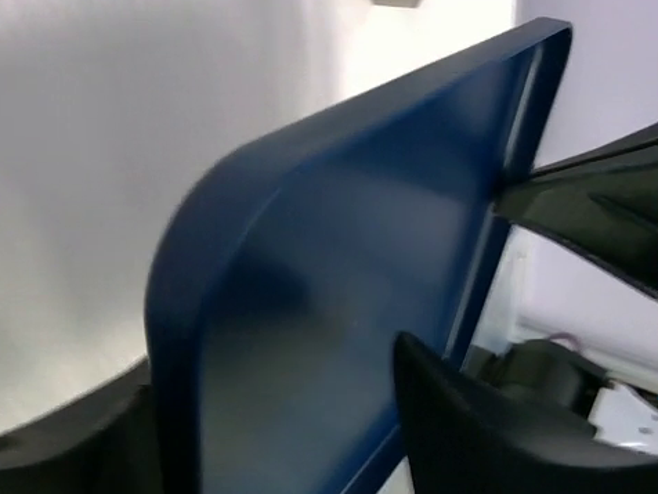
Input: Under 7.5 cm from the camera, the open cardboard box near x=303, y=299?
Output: open cardboard box not found
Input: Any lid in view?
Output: yes
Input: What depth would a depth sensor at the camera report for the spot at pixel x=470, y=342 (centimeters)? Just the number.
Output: 28.8
